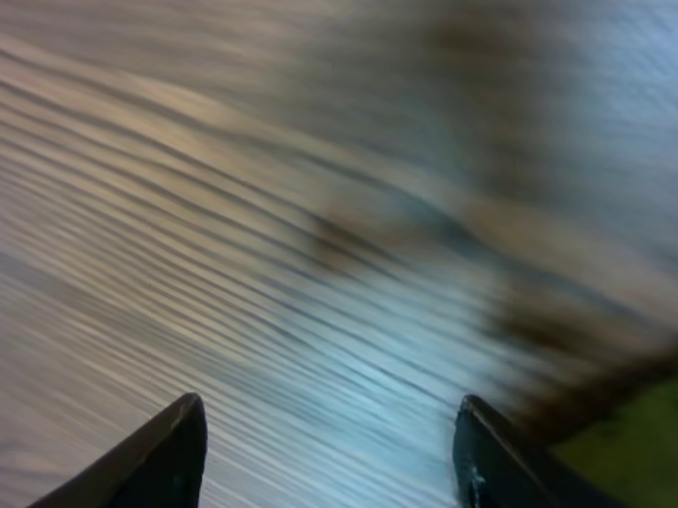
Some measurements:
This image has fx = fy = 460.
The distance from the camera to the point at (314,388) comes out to 0.13 metres.
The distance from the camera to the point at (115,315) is 0.15 metres.
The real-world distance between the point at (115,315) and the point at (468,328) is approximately 0.11 metres.
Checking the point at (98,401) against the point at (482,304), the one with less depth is the point at (482,304).
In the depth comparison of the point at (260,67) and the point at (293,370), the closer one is the point at (260,67).
